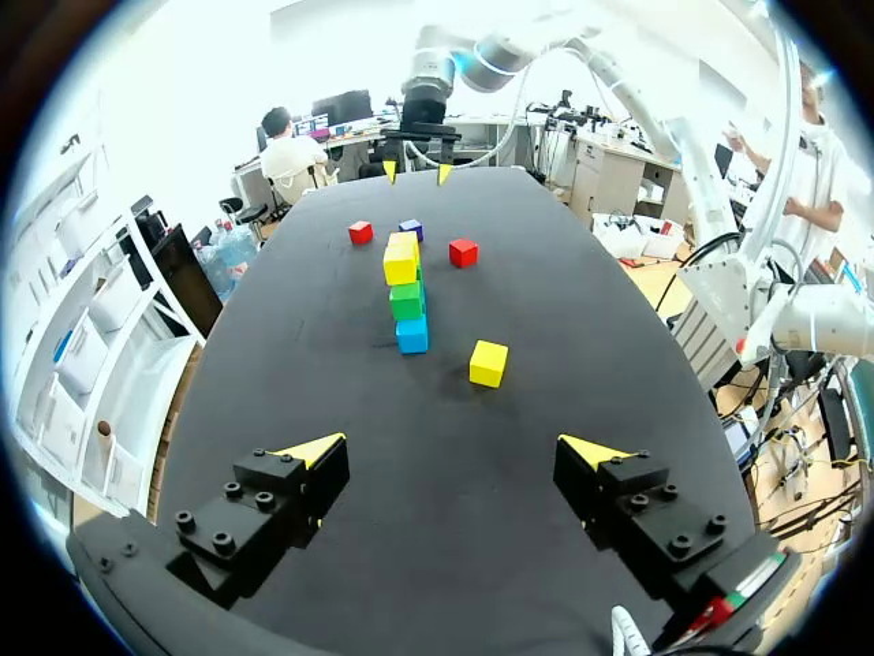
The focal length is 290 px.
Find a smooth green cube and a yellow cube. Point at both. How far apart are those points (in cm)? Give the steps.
Smooth green cube: at (404, 297), depth ≈ 28.7 cm
Yellow cube: at (489, 356), depth ≈ 27.5 cm
Difference across the image ≈ 10.2 cm
Depth difference = 28.7 − 27.5 = 1.2 cm
Total distance = √(difference across the image² + depth difference²) = √(10.2² + 1.2²) = 10.3 cm
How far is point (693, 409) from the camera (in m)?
0.24
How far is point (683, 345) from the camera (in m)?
0.55
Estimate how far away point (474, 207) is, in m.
0.57
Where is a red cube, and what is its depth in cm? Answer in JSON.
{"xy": [462, 249], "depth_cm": 40.1}
